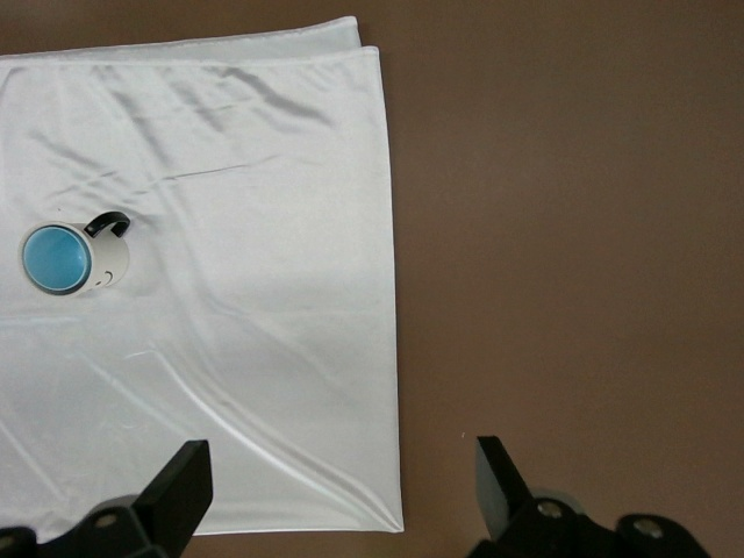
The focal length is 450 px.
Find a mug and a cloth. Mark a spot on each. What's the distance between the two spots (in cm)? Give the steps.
Mug: at (68, 258), depth ≈ 53.5 cm
Cloth: at (244, 334), depth ≈ 63.6 cm
Offset across the image ≈ 21.1 cm
Depth offset = 63.6 − 53.5 = 10.1 cm
Total distance = √(offset across the image² + depth offset²) = √(21.1² + 10.1²) = 23.4 cm
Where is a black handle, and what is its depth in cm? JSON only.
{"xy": [105, 220], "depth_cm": 57.2}
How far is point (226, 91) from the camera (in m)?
0.59
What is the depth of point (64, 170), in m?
0.61
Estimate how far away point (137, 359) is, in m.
0.65
